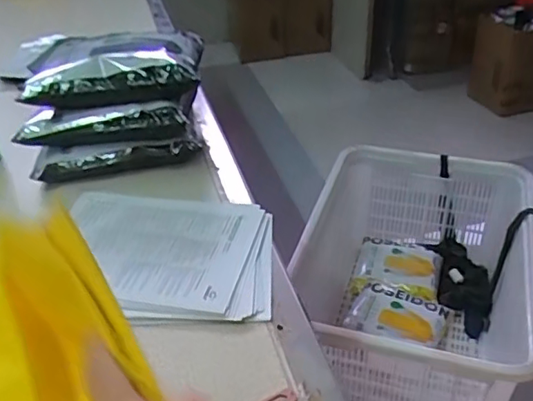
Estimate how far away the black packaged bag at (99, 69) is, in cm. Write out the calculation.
Endpoints: (20, 77), (199, 62)
Physical span ≈ 30.2 cm
Span in pixels = √((199 − 20)² + (77 − 62)²) = 180 px
Focal length ≈ 550 px
Depth = focal length × physical span ÷ span in pixels = 550 × 30.2 ÷ 180 = 92.3 cm
